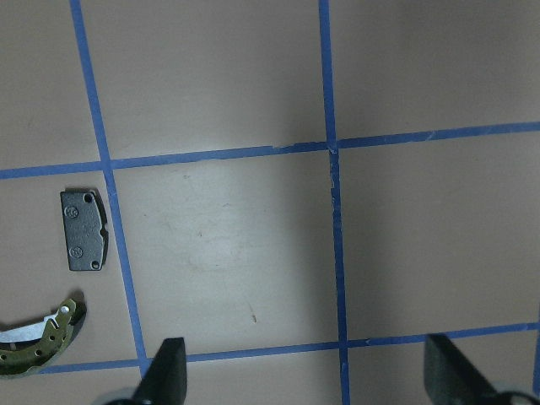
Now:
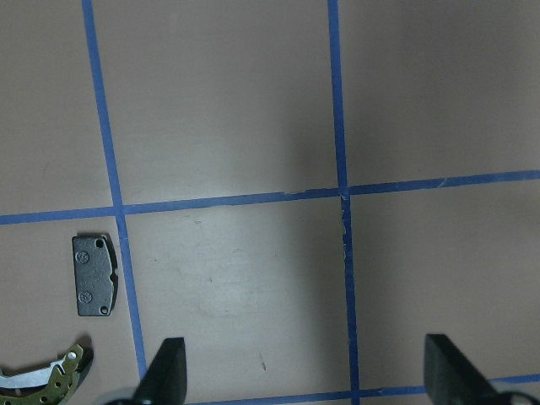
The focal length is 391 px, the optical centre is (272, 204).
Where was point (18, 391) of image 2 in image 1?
[13, 345]
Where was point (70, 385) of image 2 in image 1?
[64, 338]
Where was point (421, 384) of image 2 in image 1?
[407, 334]
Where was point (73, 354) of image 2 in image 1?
[66, 308]
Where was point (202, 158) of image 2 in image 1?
[189, 111]
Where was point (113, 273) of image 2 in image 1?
[103, 228]
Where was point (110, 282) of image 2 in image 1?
[101, 237]
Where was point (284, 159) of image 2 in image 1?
[273, 112]
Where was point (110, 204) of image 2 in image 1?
[98, 159]
